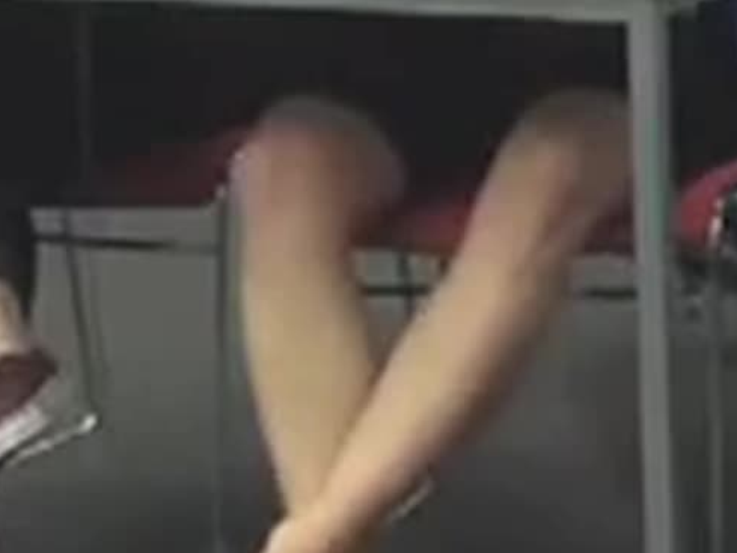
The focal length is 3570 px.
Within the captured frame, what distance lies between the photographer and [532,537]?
347 cm

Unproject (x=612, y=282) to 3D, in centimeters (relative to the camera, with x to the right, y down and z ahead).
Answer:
(23, 1, 337)

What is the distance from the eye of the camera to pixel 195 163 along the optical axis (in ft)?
10.4

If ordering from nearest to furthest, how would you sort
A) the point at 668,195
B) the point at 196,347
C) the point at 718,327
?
the point at 668,195, the point at 718,327, the point at 196,347

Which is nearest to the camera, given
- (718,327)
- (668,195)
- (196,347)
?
(668,195)

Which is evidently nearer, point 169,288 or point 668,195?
point 668,195

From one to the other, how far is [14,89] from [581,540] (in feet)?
2.41

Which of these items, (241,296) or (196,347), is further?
(196,347)

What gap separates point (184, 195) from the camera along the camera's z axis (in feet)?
10.4

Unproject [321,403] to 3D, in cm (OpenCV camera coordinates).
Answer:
(-4, 10, 296)

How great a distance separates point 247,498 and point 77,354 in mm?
545

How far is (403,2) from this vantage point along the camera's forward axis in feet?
9.08

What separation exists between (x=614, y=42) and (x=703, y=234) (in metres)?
0.26

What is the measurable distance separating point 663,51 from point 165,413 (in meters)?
1.34

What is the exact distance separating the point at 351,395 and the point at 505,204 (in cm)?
20

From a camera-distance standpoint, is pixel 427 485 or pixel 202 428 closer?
pixel 427 485

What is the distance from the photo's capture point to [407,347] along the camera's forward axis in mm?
2943

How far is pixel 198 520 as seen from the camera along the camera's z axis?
11.6 feet

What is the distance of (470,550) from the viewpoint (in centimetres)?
344

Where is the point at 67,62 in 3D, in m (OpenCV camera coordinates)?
(-0.27, -0.19, 3.17)

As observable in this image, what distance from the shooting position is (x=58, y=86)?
317 cm

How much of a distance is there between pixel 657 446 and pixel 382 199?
37cm

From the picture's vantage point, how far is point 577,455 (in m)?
3.73
